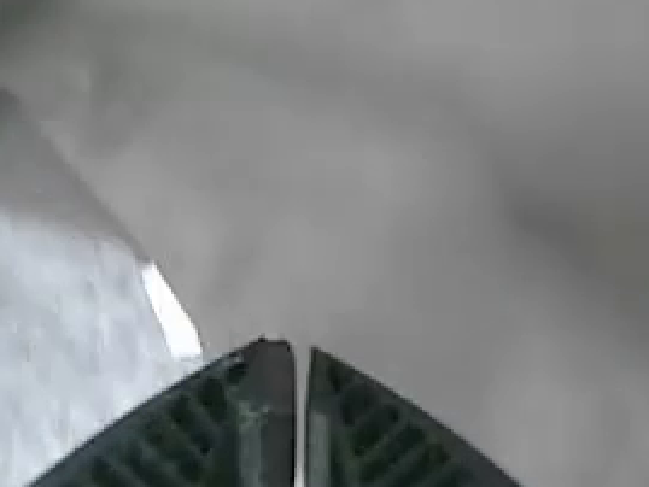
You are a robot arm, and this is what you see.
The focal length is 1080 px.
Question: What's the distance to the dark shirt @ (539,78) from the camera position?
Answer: About 16.9 cm

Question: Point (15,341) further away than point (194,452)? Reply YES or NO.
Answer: YES

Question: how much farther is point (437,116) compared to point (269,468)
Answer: About 5.1 cm

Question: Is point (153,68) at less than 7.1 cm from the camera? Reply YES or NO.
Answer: NO

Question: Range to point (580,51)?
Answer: About 16.6 cm

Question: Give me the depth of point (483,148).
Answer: About 17.6 cm

